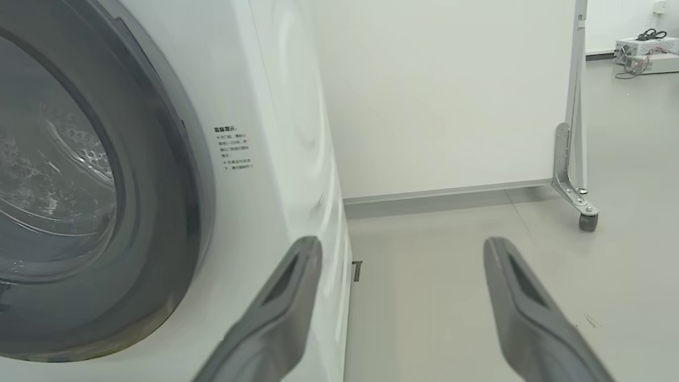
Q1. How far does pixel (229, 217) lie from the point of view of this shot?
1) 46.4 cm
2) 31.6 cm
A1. 1

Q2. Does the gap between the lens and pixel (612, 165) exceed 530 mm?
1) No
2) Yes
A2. 2

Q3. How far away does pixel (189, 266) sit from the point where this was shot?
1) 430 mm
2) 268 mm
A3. 1

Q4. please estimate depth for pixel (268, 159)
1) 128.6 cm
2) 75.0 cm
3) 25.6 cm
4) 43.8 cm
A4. 4

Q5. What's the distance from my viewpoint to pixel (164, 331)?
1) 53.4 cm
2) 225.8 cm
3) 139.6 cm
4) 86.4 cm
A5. 1

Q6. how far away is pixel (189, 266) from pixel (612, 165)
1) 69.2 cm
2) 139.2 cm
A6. 2

